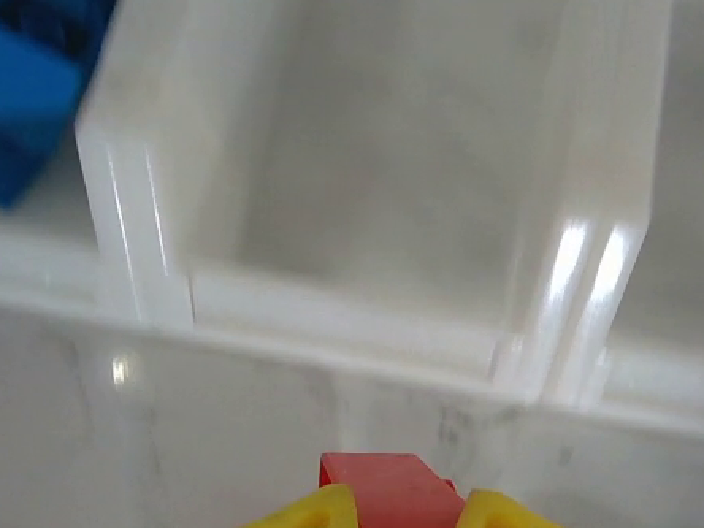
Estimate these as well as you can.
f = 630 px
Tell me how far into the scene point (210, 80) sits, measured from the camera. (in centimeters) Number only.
18.6
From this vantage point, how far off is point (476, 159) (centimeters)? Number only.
23.1
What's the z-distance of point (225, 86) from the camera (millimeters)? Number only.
197
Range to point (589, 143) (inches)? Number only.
5.8
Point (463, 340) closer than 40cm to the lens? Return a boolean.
true
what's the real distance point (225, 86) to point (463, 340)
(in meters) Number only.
0.106
